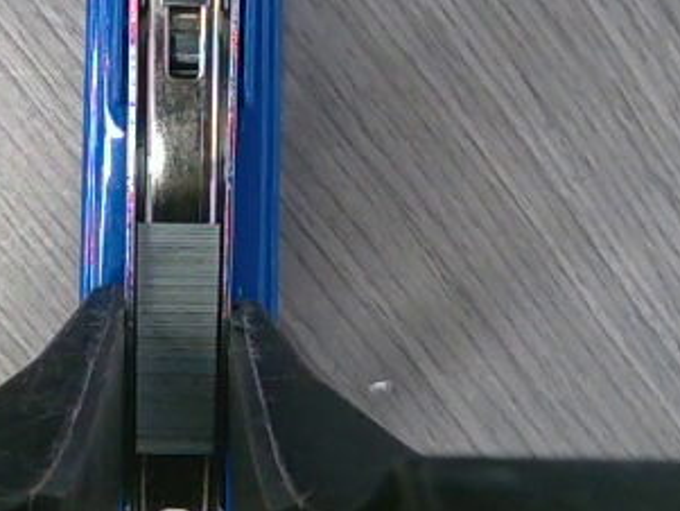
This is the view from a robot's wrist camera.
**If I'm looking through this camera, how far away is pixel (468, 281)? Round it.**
Somewhere near 17 centimetres.

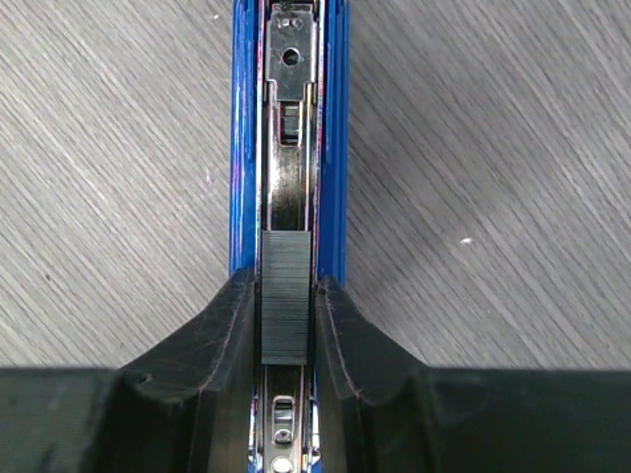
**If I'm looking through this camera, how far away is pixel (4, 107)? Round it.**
Somewhere near 17 centimetres.

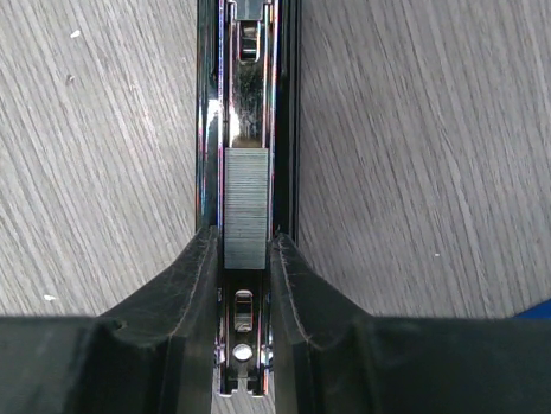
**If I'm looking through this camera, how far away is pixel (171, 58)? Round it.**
Somewhere near 15 centimetres.

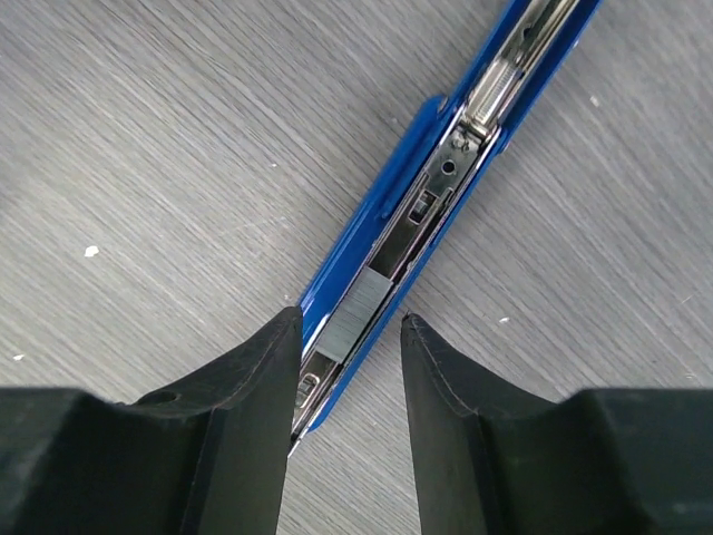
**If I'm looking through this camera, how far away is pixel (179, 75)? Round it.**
Somewhere near 16 centimetres.

